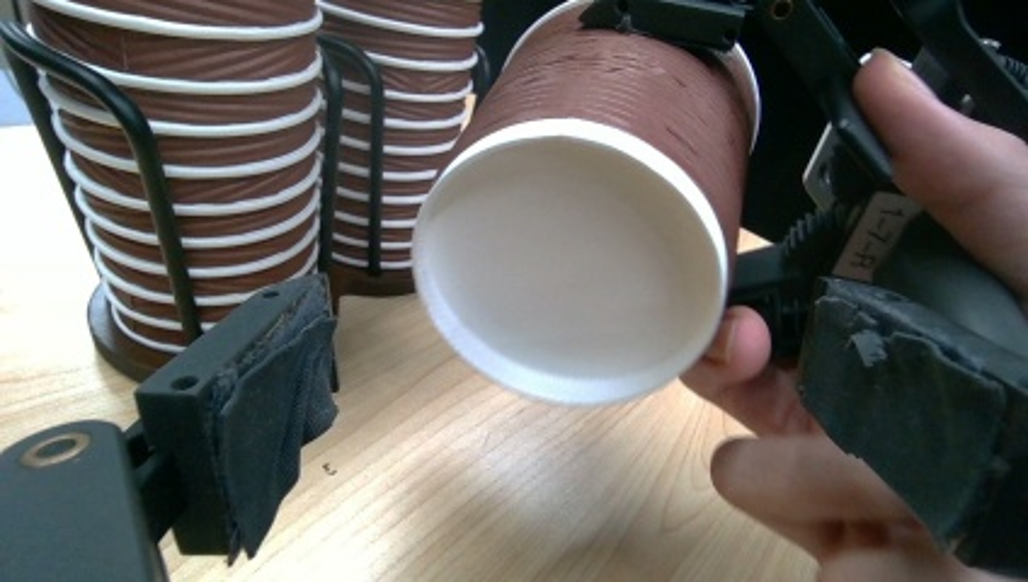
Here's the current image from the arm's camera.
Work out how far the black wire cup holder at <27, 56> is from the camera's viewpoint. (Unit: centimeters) 14.9
